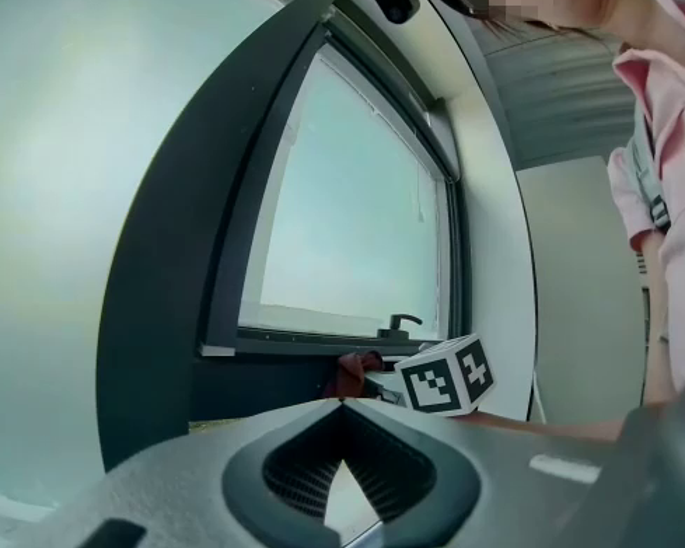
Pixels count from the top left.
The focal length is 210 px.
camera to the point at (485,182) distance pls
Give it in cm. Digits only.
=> 88.0
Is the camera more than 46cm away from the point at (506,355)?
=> yep
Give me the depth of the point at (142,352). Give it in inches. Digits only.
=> 4.5
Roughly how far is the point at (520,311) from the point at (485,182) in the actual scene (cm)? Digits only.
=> 61.3
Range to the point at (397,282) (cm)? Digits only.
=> 59.1
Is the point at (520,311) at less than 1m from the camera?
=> yep
